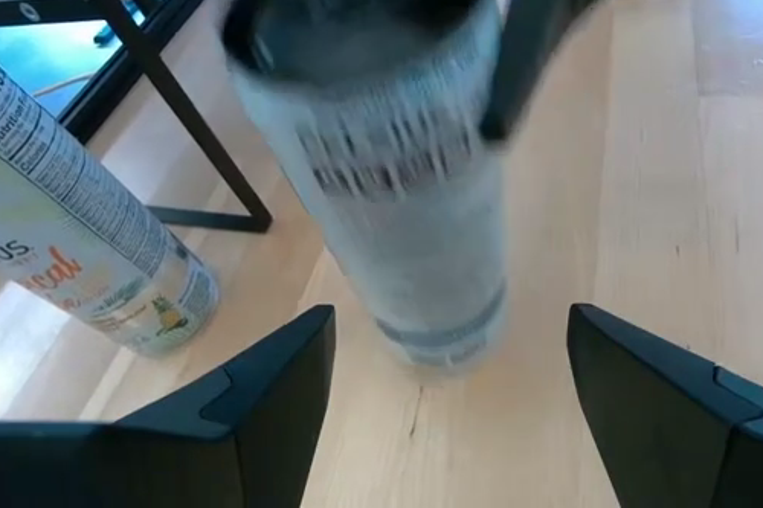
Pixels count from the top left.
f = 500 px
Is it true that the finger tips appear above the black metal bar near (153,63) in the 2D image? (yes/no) no
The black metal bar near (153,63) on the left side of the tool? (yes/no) yes
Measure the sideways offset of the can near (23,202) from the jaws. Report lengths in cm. 14 cm to the left
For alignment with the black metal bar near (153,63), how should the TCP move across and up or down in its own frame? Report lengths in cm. 11 cm to the left, 5 cm up
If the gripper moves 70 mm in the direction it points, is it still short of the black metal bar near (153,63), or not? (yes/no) yes
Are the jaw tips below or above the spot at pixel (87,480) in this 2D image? above
